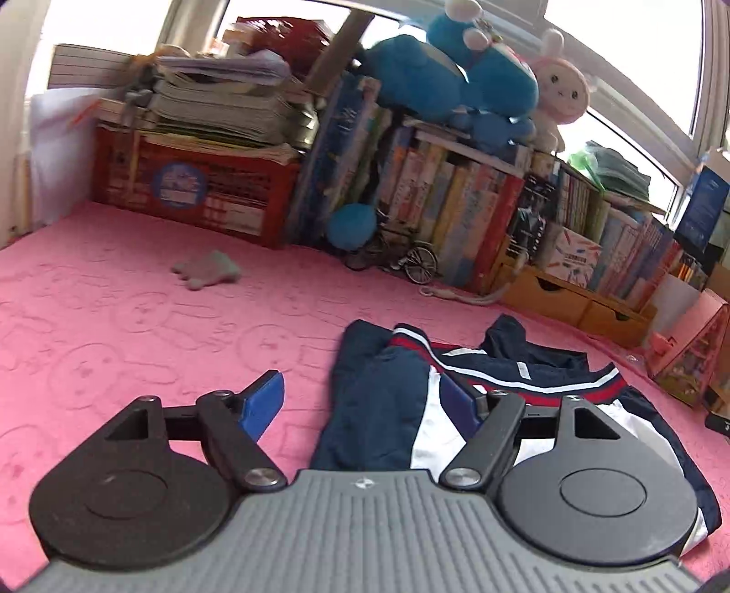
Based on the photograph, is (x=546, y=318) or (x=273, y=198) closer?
(x=273, y=198)

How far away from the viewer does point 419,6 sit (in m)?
0.51

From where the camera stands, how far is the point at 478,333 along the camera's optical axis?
46.5cm

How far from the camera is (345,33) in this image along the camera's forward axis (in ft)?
1.27

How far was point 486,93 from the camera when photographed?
479 mm

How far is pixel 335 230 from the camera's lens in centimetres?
49.8

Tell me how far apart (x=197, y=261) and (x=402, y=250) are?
1.061ft

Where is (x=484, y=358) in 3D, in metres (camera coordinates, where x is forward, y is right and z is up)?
(0.344, 0.129, -0.067)

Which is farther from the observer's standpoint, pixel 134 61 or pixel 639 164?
pixel 639 164

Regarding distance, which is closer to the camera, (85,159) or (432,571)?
(432,571)

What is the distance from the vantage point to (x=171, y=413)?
0.09 metres

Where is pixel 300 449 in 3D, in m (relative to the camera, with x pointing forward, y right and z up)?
(0.211, -0.043, -0.105)

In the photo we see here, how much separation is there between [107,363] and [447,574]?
0.27 m

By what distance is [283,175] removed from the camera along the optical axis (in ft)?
1.53

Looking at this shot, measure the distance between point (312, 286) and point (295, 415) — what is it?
219 mm

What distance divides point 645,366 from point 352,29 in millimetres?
851

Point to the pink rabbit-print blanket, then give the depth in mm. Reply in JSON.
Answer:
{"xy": [113, 327], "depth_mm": 240}

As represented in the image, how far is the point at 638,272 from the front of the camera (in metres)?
0.61

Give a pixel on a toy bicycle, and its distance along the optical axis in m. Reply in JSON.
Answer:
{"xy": [411, 264], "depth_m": 0.556}

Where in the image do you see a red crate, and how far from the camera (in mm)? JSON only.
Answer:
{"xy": [196, 191], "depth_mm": 467}
